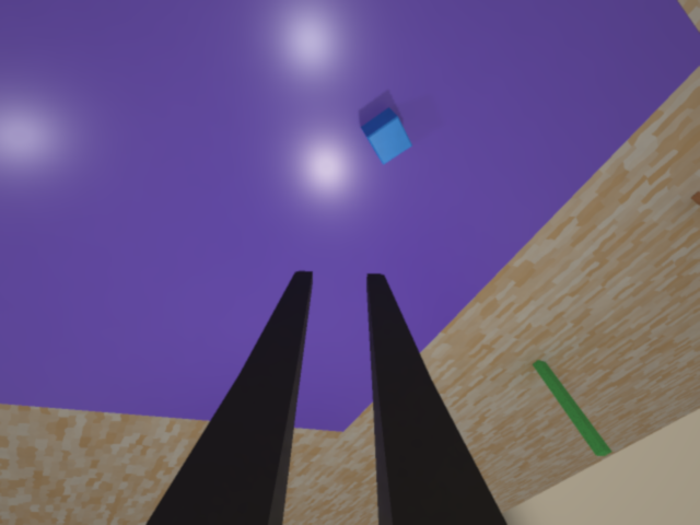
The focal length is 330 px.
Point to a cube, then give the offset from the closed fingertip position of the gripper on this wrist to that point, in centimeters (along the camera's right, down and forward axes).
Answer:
(386, 136), offset (3.9, -12.8, 19.5)

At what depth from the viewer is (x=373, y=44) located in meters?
0.303

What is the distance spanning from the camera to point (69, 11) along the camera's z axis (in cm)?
25.4

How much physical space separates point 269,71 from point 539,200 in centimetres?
37.1

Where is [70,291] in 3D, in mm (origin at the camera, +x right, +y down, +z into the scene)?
(-341, 35, 407)

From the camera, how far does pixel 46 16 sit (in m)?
0.254

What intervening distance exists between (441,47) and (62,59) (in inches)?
12.78

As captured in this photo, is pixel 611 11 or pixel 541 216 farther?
pixel 541 216

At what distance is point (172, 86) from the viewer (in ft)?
0.970

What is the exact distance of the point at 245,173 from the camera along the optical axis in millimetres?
355

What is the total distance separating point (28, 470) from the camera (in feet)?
5.905

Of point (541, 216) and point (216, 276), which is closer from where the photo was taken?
point (216, 276)

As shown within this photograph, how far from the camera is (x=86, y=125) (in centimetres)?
30.2

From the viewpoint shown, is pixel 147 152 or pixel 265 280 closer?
pixel 147 152

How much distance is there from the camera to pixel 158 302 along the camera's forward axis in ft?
1.447

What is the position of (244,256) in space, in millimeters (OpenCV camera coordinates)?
(-133, -8, 420)

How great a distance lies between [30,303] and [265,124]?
368mm

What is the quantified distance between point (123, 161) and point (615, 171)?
5.082 ft
